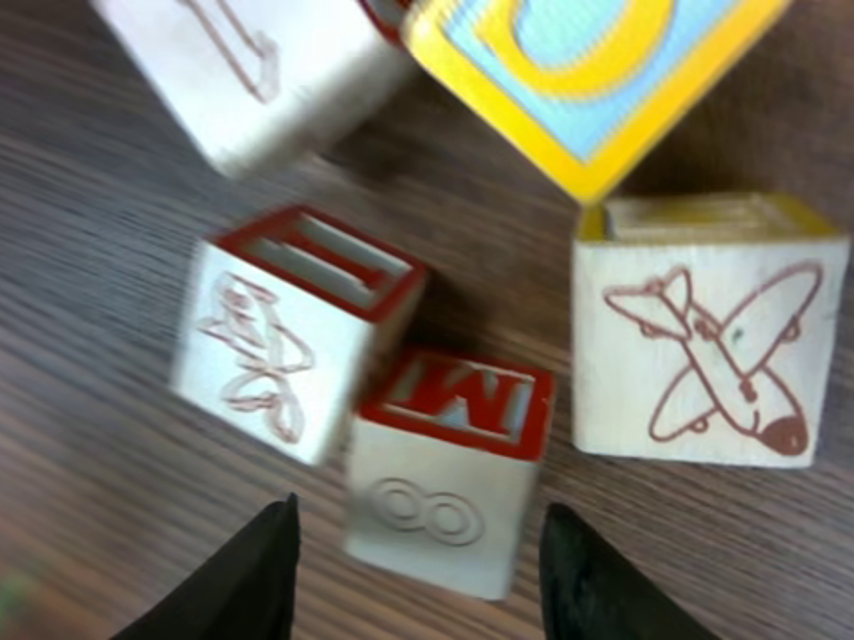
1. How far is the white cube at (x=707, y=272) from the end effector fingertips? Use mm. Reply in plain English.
Straight-line range from the fingertips to the white cube at (x=707, y=272): 59 mm.
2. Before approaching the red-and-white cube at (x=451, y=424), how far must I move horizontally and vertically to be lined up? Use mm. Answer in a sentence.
Aiming the tool tip at the red-and-white cube at (x=451, y=424) without moving forward requires 5 mm to the right and 18 mm up.
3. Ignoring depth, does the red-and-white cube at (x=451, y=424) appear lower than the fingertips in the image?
No.
